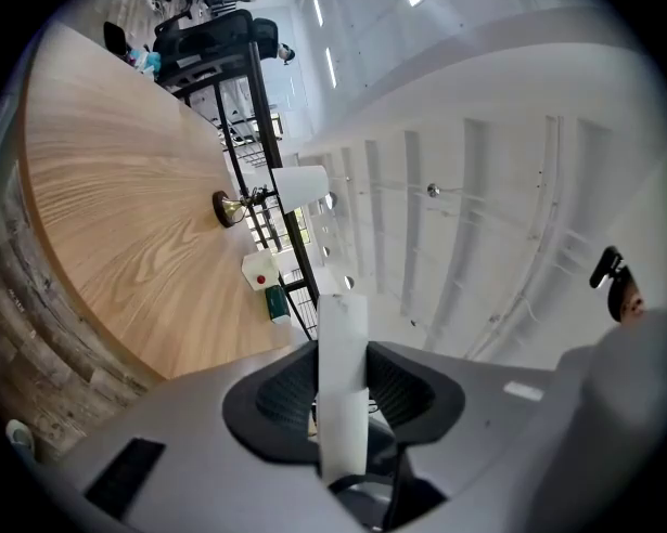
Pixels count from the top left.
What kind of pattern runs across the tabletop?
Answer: It has a light brown wood grain with flowing, curved lines.
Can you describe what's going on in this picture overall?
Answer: It is a wide, tilted fisheye view of a bright indoor space with a white ceiling and a wooden table. A lamp and a couple of small boxes sit on the table, with dark chairs beyond it. Black and grey gripper parts fill the bottom of the view, and part of a person's head shows at the right edge.
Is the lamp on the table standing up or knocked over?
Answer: Standing upright
Okay, how far behind the point @ 342,386 does point 217,307 sit (inches)? A rough figure will do. Format: JSON
Answer: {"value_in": 9}
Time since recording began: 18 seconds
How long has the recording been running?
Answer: It has been running for 18 seconds.
